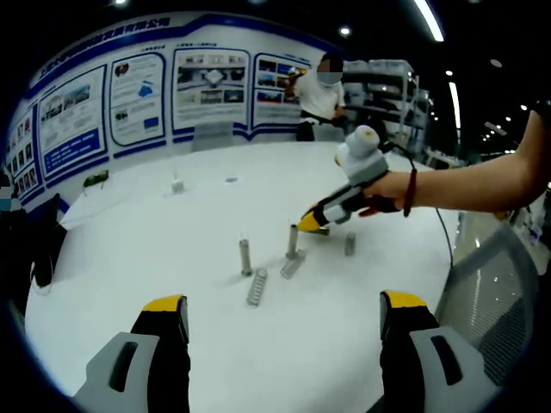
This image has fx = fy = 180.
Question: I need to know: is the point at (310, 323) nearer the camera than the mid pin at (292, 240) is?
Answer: yes

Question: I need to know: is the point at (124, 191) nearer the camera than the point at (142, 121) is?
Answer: yes

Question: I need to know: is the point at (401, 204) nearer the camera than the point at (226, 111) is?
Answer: yes

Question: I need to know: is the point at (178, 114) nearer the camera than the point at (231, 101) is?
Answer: yes

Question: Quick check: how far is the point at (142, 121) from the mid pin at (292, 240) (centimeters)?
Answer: About 218.0 cm apart.

